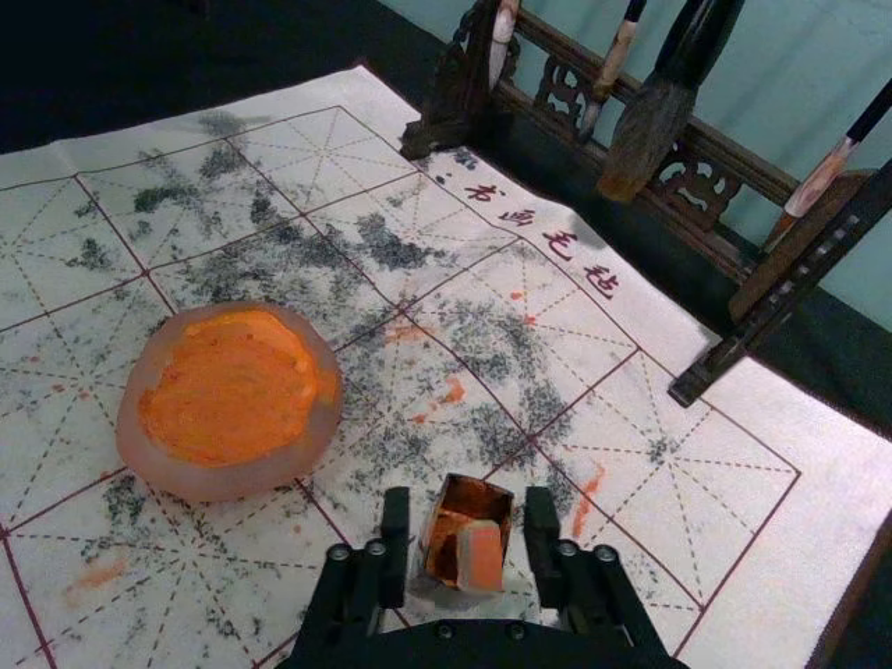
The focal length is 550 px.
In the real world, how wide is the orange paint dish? 91 millimetres
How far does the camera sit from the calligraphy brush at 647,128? 270 millimetres
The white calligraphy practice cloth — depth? 303 millimetres
